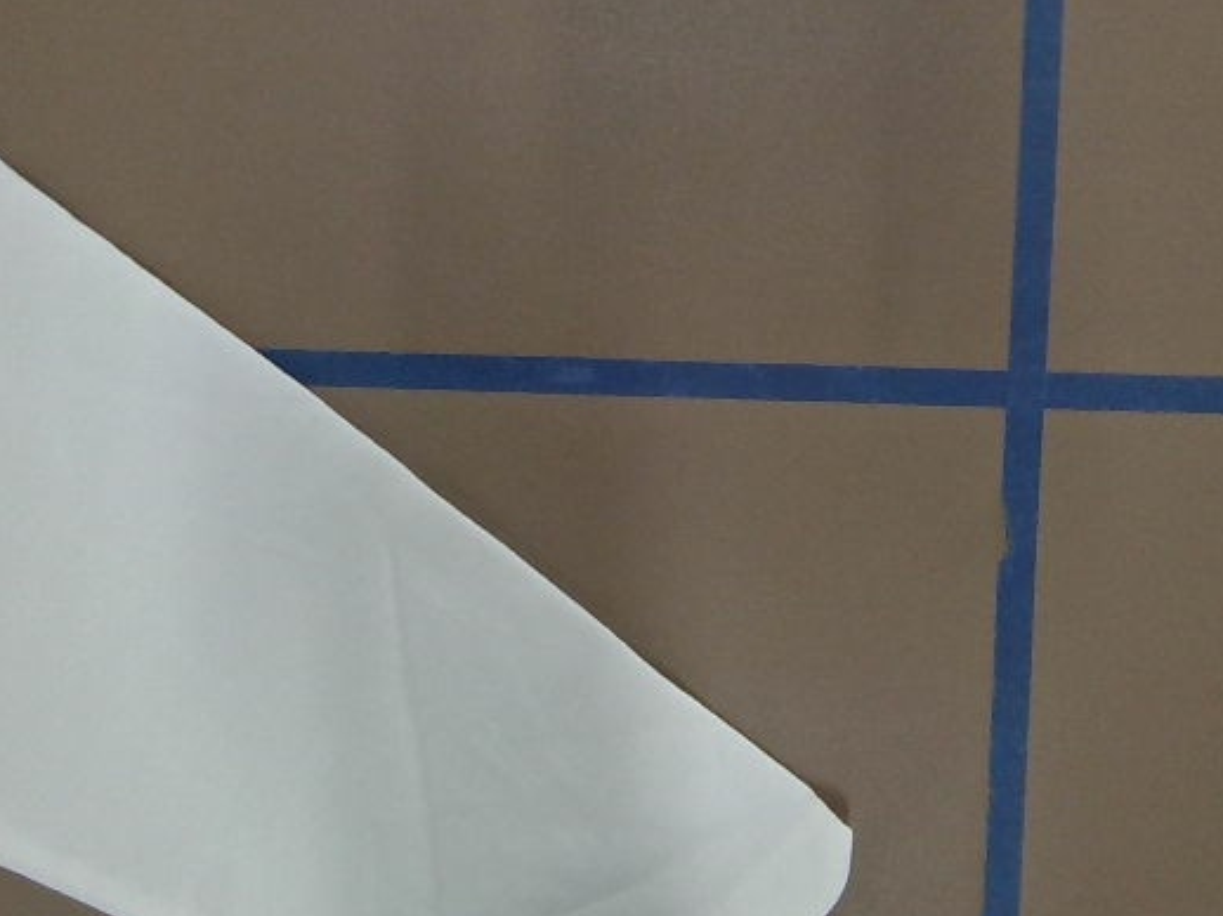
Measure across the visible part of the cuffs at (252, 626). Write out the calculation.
True size: about 15.7 cm
Edge pixels: (56, 888), (385, 451)
Size in the image = sqrt((385 - 56)^2 + (888 - 451)^2) = 547 px
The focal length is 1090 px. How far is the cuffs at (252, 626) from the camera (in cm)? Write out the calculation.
Depth = focal length * true size / size in the image = 1090 * 15.7 / 547 = 31.3 cm
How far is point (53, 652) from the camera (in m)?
0.306
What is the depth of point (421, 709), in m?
0.301
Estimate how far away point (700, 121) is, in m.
0.293
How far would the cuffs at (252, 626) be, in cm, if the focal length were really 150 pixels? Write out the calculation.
Depth = focal length * true size / size in the image = 150 * 15.7 / 547 = 4.3 cm
